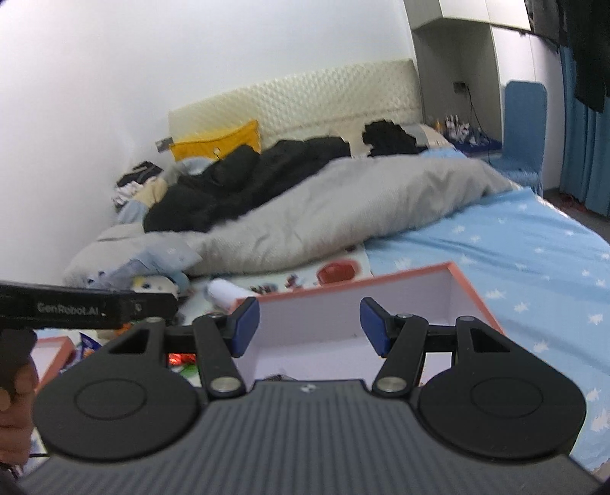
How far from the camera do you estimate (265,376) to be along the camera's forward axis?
40.5 centimetres

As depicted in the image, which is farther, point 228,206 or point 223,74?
point 223,74

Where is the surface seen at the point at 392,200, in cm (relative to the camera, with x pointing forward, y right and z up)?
(64.9, 19.4, 8.6)

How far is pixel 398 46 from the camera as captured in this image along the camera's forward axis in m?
1.61

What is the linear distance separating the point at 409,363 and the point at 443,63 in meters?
2.19

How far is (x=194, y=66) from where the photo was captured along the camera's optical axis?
65.66 inches

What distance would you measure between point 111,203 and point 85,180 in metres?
0.30

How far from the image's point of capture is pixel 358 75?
5.467 feet

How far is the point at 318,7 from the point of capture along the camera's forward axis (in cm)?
148.6

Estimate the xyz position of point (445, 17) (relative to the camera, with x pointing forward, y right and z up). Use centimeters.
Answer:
(108.8, 75.8, 122.8)

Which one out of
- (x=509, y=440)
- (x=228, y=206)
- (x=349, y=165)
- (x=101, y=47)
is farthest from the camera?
(x=101, y=47)

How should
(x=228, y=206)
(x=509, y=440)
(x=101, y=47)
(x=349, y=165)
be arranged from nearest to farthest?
(x=509, y=440) → (x=228, y=206) → (x=349, y=165) → (x=101, y=47)

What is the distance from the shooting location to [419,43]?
60.38 inches

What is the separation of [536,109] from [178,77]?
236.1cm

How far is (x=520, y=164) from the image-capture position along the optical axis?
4.306ft

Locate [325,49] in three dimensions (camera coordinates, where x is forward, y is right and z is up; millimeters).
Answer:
(1642, 108, 1286)

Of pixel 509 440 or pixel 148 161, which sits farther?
pixel 148 161

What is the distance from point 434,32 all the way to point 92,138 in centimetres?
249.9

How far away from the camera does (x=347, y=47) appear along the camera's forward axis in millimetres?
1633

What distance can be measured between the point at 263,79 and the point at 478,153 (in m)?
1.51

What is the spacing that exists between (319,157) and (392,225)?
1.290 feet

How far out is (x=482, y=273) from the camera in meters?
0.48
